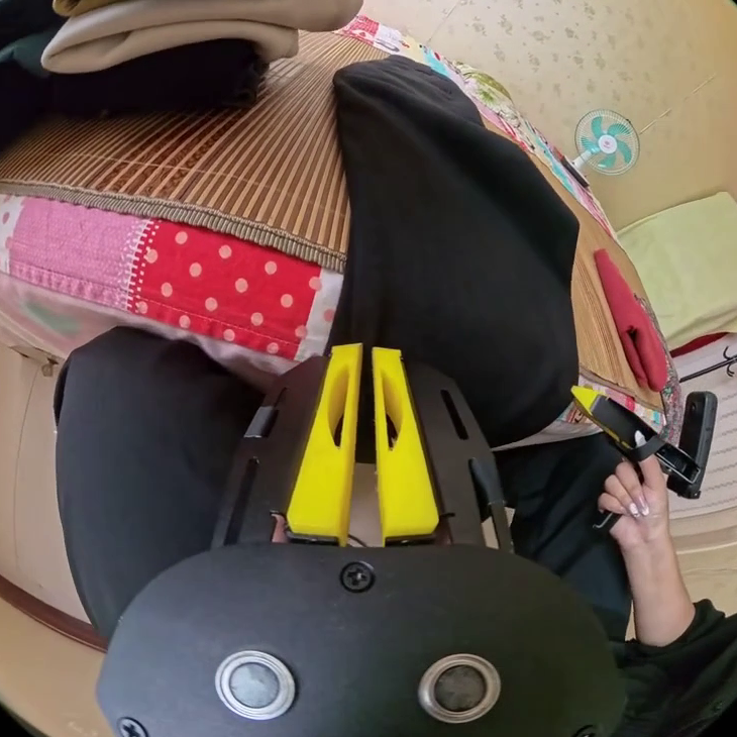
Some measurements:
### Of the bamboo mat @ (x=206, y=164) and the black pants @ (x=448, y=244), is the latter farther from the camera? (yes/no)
Yes.

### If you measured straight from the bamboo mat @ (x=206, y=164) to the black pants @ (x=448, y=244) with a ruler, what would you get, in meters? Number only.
0.206

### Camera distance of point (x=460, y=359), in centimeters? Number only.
21.8

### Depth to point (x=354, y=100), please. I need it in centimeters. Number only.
24.4

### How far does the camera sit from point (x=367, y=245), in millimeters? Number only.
185

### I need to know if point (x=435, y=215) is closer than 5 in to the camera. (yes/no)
No.

